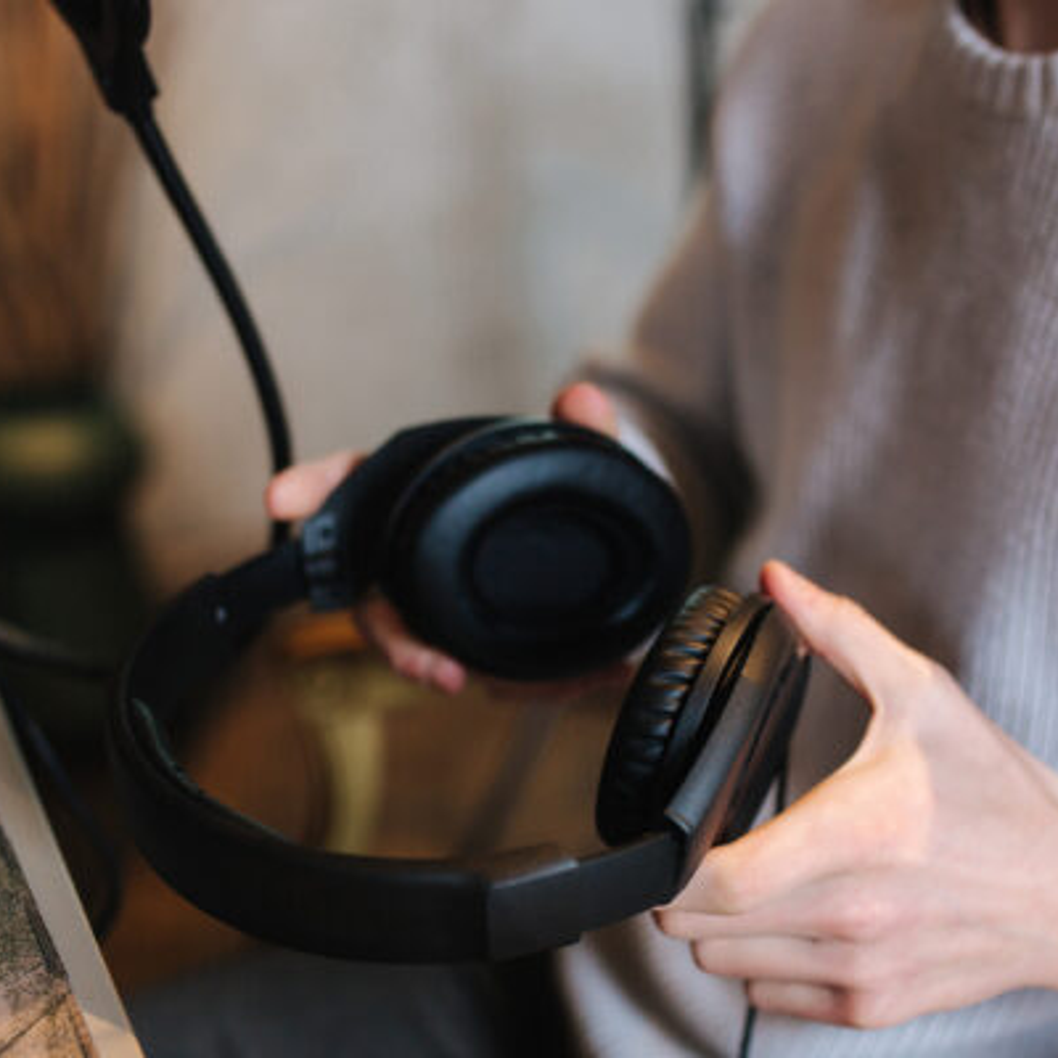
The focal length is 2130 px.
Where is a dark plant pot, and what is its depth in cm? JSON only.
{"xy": [54, 538], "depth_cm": 148.8}
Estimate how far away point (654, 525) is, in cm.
63.2
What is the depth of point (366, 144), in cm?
157.5
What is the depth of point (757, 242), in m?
0.82
